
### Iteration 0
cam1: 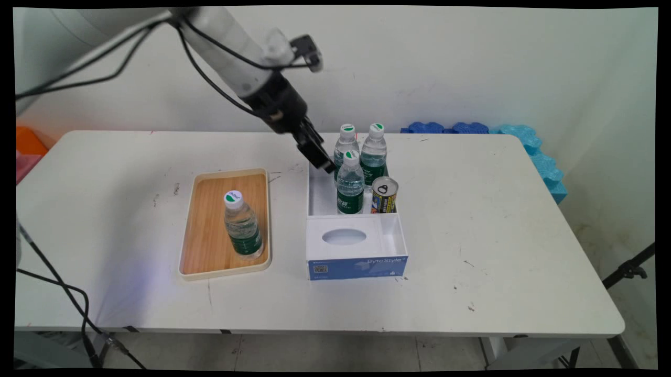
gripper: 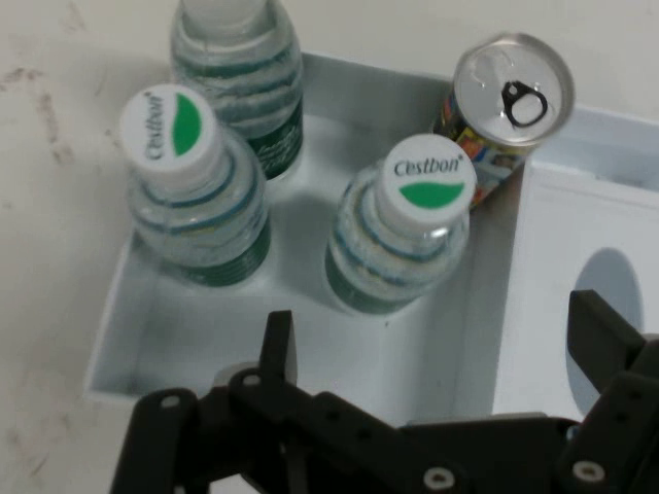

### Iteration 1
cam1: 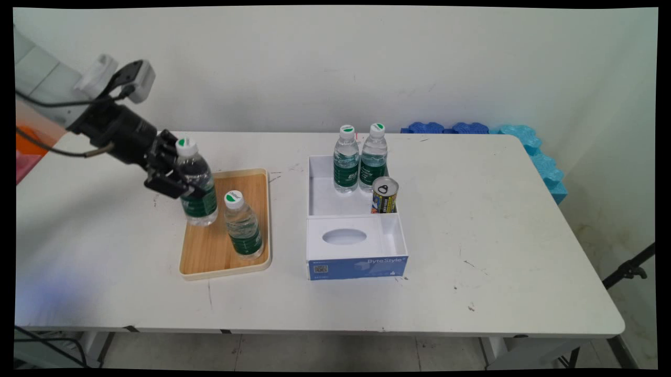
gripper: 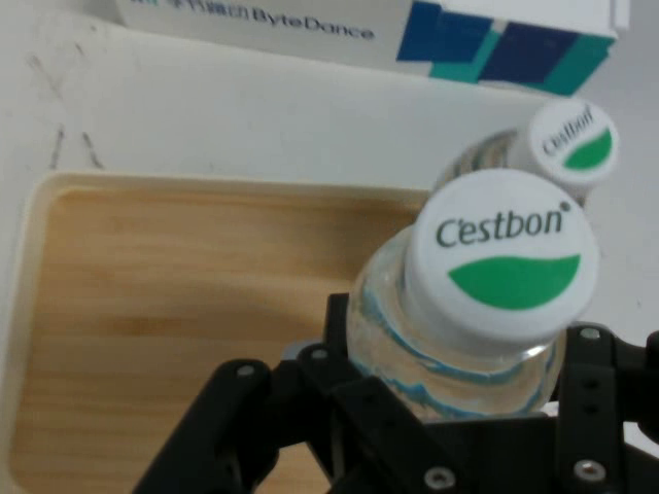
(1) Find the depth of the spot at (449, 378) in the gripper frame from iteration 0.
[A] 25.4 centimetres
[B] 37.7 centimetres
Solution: B
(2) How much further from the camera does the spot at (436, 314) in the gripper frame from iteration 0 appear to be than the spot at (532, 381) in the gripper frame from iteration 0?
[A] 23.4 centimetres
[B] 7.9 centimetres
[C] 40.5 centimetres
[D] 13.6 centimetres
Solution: B
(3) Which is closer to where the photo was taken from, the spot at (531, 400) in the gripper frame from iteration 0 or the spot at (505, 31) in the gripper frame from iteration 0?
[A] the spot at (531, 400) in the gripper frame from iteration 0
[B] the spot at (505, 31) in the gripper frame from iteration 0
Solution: A
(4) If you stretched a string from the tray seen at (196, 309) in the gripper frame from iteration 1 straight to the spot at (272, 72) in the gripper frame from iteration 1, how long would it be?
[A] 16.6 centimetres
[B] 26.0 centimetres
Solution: A
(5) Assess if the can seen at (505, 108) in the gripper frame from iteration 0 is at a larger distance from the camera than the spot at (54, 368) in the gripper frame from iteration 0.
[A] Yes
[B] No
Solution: B
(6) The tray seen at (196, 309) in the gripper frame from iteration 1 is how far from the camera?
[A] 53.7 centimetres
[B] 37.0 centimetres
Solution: B
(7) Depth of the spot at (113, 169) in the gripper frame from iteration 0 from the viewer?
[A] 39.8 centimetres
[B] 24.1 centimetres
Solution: A
